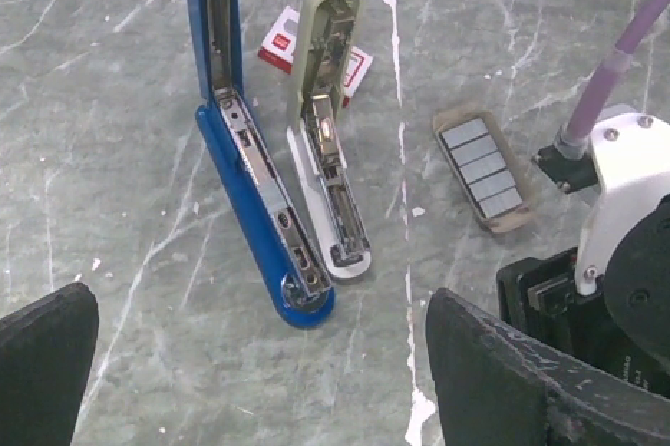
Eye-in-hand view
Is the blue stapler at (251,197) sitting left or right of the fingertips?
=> left
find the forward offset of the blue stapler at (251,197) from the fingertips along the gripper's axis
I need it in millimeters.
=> 167
